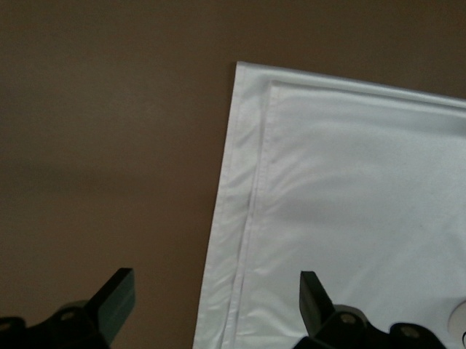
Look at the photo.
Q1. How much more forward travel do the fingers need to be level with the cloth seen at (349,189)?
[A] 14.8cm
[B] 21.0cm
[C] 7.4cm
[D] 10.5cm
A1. [B] 21.0cm

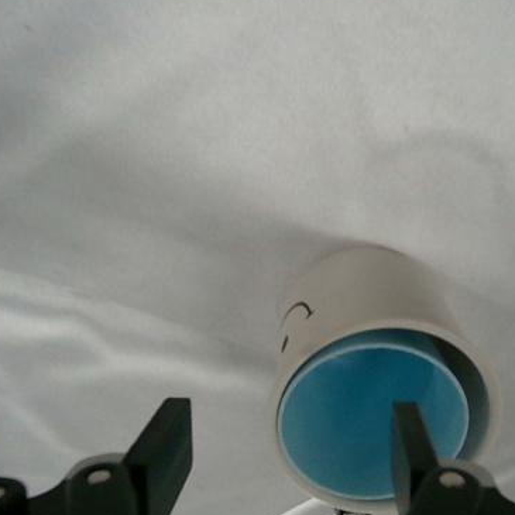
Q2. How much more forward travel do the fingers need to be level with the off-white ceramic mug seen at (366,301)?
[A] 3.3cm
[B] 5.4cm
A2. [B] 5.4cm

